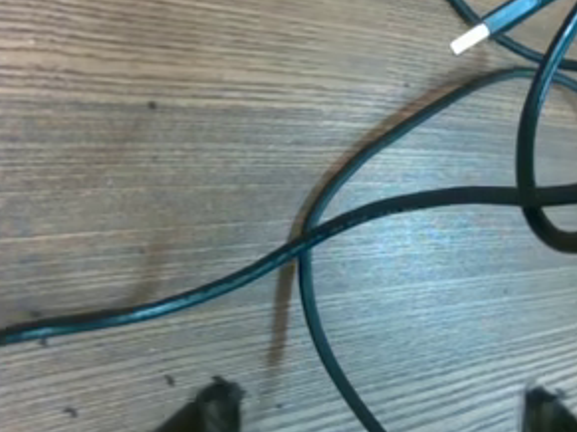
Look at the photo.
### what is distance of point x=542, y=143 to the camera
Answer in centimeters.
35.0 cm

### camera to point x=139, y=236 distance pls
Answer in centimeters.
24.2 cm

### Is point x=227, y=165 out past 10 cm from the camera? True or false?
true

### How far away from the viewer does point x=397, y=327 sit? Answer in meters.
0.300 m

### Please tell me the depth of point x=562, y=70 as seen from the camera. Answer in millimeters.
359 mm

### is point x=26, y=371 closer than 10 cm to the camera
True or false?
false

